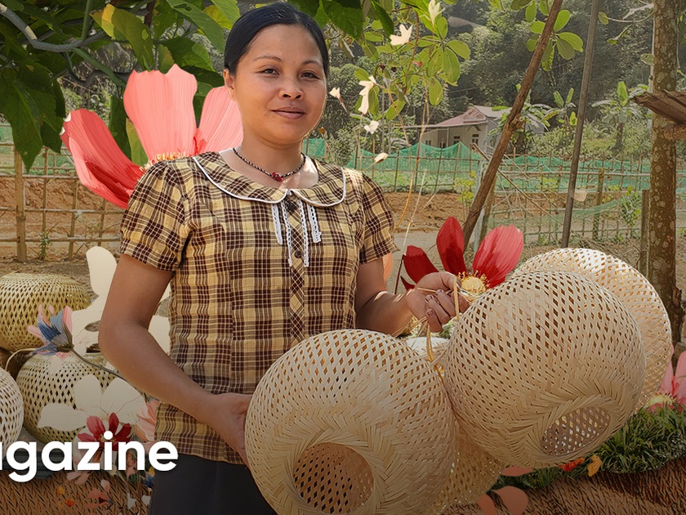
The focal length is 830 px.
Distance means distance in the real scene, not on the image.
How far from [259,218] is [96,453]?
2.81 ft

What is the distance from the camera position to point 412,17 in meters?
3.03

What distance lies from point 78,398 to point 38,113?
2.05ft

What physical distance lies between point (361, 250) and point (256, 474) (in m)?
0.39

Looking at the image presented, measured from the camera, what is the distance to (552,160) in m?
18.0

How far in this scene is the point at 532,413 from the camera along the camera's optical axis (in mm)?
661

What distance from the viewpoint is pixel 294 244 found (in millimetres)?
884

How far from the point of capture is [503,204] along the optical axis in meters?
13.2

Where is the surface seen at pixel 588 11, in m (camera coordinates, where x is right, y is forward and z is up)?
(6.32, 21.48, 6.32)

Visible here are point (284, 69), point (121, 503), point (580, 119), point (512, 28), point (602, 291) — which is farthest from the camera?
point (512, 28)

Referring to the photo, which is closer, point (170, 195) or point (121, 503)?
point (170, 195)

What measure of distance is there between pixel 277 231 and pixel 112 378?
987 mm

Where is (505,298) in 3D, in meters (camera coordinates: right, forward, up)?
(0.14, 0.70, -0.03)

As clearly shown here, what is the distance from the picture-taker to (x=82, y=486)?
1807 mm

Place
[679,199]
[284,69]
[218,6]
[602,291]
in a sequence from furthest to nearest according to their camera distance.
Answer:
1. [679,199]
2. [218,6]
3. [284,69]
4. [602,291]

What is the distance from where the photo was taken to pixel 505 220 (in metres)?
12.3

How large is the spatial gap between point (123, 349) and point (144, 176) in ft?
0.61

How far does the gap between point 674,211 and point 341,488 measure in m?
4.35

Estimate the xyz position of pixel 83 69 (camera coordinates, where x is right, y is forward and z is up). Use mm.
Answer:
(-3864, 12236, 2805)

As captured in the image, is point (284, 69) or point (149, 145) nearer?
point (284, 69)

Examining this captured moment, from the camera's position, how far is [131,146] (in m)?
1.12

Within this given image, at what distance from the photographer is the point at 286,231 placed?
88cm

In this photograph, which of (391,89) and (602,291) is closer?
(602,291)
